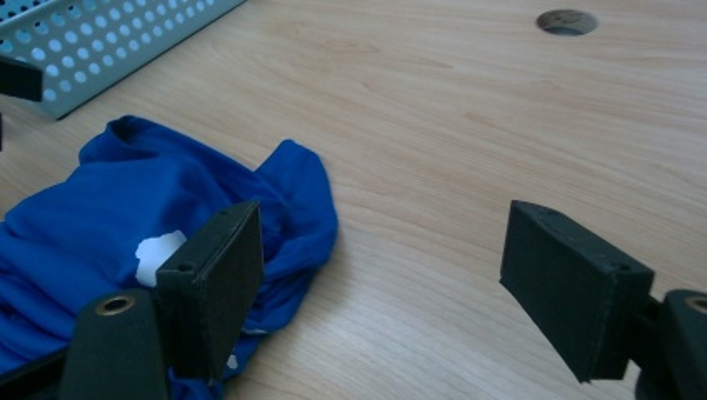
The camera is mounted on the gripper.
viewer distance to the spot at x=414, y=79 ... 0.299 m
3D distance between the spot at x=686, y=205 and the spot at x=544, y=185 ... 0.070 m
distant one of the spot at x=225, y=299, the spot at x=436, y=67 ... The spot at x=436, y=67
